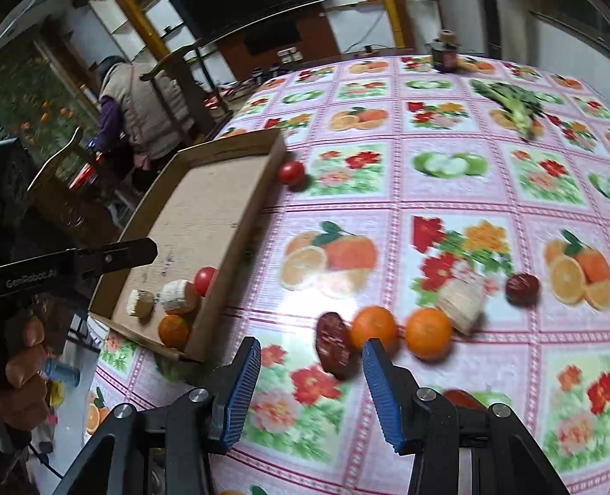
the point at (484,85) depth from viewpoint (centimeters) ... 30.7
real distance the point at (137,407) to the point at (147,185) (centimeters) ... 166.5
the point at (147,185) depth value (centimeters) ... 151.3
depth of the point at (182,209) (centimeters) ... 36.2
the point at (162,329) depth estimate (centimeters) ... 21.9
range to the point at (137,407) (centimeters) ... 20.7
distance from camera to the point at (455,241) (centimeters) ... 20.5
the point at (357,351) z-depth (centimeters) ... 17.7
